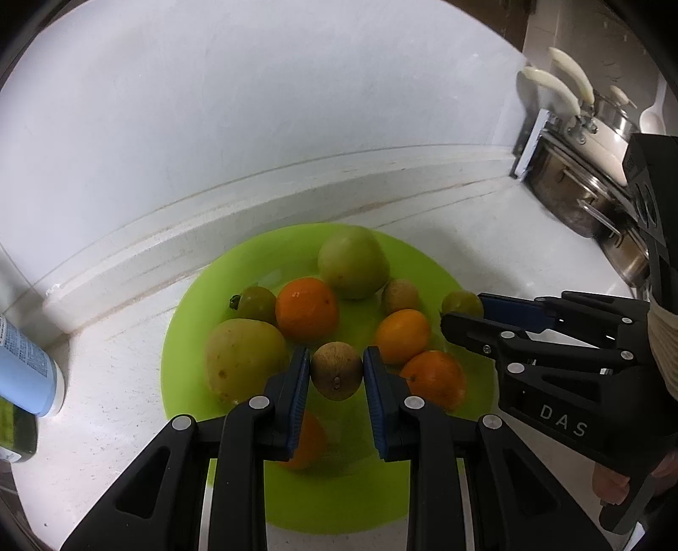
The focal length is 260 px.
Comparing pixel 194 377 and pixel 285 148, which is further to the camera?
pixel 285 148

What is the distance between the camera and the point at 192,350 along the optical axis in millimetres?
146

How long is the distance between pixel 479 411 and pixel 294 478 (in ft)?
0.381

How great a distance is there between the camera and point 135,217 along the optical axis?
15.1cm

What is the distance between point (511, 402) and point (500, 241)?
26.0 cm

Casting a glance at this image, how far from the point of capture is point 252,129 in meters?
0.159

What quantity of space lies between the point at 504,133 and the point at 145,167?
49.5 centimetres

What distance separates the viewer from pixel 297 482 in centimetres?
11.0

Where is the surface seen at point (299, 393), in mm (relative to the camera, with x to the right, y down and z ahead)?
(-13, 38, 88)

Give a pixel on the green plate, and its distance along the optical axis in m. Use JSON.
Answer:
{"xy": [186, 305], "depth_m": 0.160}

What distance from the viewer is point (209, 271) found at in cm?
17.9

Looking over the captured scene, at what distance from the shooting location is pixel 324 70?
0.146 meters

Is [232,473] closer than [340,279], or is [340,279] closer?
[232,473]

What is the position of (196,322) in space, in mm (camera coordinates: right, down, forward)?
(-94, 23, 157)

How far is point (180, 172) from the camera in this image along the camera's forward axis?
0.498 ft

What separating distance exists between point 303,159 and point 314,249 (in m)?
0.081

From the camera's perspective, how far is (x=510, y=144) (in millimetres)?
352

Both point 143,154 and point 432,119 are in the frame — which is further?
point 432,119
